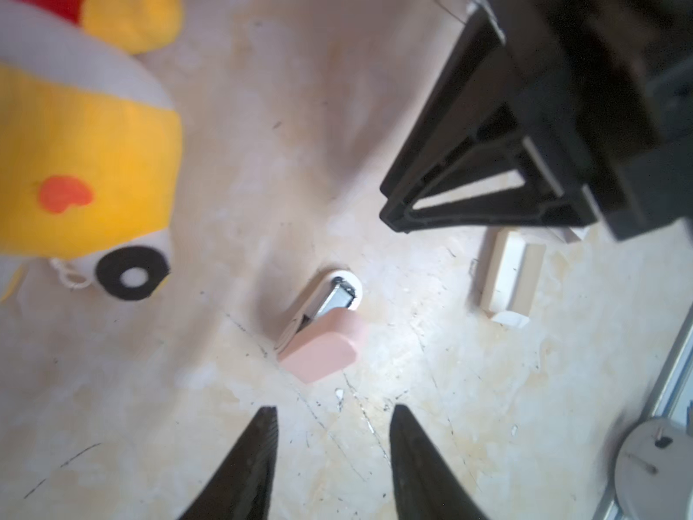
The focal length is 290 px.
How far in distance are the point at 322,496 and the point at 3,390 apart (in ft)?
0.659

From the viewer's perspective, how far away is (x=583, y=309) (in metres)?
0.244

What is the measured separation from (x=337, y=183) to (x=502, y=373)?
0.181 m

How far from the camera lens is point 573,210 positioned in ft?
0.362

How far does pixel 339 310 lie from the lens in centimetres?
14.0

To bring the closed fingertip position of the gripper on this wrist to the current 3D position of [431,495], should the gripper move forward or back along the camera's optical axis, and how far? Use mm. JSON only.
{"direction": "back", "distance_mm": 32}

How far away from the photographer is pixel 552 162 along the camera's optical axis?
0.092 metres

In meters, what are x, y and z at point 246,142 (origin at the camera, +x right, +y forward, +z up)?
(-0.063, 0.181, 0.069)

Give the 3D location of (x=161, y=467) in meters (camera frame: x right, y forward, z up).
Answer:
(-0.115, 0.178, -0.120)

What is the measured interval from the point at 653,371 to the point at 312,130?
1.106 ft

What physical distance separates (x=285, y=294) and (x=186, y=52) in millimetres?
150

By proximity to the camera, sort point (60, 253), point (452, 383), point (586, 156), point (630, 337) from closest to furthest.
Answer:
point (586, 156) < point (60, 253) < point (452, 383) < point (630, 337)

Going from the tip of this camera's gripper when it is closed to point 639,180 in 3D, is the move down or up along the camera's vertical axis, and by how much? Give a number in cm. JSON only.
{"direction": "up", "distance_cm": 6.8}

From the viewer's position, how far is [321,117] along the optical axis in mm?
190

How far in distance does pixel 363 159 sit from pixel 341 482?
0.207 m

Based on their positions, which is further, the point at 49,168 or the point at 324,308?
the point at 324,308

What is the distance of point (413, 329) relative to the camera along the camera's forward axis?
8.34 inches

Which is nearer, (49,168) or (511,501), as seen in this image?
(49,168)

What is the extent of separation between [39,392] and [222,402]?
0.333 ft

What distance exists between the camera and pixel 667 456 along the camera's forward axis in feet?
0.761

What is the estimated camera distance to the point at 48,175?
0.097 meters

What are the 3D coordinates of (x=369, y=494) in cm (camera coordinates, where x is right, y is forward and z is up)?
(1.5, 21.0, -15.4)

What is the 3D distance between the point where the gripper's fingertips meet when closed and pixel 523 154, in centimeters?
10.7

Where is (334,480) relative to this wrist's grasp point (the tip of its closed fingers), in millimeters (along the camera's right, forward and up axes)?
(-4, 109, -92)

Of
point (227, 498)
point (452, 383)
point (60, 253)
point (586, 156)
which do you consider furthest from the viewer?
point (452, 383)

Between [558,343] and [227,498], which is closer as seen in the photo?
[227,498]

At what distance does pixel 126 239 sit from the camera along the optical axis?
0.126m
